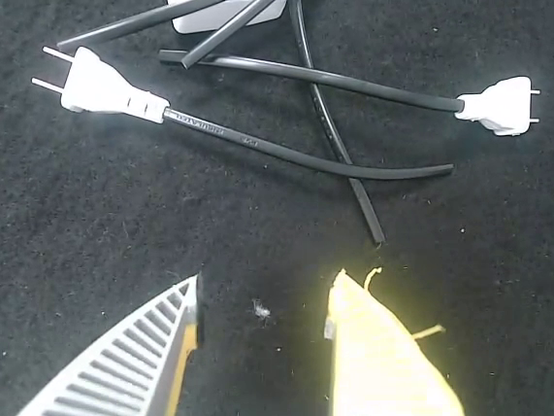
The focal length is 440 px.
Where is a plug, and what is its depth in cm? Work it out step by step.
Pixel: (101, 89)
Endpoints: (86, 110), (114, 68)
Span in pixels = sqrt((114 - 86)^2 + (110 - 68)^2) = 50 px
True span: about 2.0 cm
Distance from the camera = focal length * true span / span in pixels = 440 * 2.0 / 50 = 17.6 cm
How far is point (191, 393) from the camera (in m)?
0.167
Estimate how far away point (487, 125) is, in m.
0.191
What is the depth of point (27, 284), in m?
0.168
